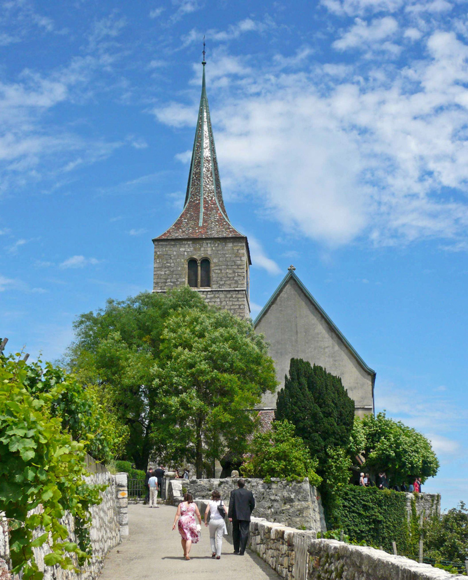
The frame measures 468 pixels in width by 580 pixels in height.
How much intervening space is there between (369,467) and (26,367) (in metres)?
25.8

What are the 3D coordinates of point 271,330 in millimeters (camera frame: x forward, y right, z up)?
(35469, 2035, -2210)

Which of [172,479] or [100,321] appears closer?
[172,479]

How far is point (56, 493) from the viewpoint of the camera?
3.66 metres

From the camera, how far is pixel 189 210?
44.9 meters

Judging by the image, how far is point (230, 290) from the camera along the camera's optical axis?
40719mm

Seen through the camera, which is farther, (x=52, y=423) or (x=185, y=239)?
(x=185, y=239)

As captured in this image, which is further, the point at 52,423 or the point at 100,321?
the point at 100,321

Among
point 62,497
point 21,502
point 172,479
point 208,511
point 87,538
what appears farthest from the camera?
point 172,479

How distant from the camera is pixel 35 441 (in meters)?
3.47

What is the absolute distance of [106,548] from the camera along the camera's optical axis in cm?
1059

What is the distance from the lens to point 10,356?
6355mm

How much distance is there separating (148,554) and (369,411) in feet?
78.1

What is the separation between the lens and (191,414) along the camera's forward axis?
26453 mm

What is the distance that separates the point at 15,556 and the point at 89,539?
434cm

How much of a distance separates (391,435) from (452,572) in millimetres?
25268

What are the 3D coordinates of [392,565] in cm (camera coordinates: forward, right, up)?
(486, 119, -207)

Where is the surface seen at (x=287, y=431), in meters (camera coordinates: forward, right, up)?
(24.95, 2.08, -5.47)

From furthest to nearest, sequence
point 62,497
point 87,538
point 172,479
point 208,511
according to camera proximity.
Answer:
point 172,479
point 208,511
point 87,538
point 62,497

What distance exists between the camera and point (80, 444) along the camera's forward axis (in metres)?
4.50

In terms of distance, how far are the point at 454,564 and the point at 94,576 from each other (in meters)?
16.2

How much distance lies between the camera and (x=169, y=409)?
86.6ft

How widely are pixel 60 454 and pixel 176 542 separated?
10336 millimetres
